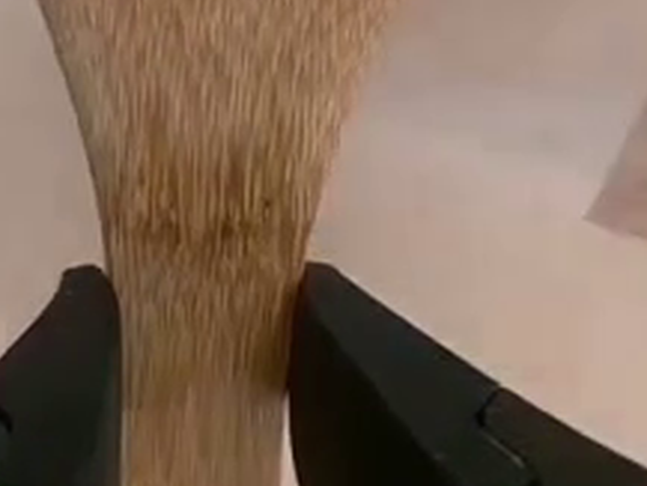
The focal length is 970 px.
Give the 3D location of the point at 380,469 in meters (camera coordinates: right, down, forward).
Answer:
(0.004, 0.017, 0.077)

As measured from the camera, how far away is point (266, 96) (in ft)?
0.301

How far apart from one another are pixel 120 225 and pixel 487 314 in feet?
0.276

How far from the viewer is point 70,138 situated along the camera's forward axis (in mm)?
151

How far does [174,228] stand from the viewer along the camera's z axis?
0.095 meters

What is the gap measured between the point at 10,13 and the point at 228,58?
0.068 meters

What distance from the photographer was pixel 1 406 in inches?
2.75

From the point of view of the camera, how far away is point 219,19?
0.287ft

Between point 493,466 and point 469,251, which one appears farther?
point 469,251

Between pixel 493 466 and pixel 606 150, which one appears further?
pixel 606 150

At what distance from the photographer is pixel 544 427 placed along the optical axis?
0.246 ft

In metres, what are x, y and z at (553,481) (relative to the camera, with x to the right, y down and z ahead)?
(0.014, 0.015, 0.067)

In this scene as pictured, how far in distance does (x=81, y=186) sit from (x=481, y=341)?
6.9cm

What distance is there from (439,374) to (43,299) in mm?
100

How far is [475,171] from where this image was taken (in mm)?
153

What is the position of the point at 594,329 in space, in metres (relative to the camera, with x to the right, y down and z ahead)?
(0.041, 0.013, 0.165)

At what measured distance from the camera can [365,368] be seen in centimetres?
8.2

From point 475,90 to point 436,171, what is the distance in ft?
0.045

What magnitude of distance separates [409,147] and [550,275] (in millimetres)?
30

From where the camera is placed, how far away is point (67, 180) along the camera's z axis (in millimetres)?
154
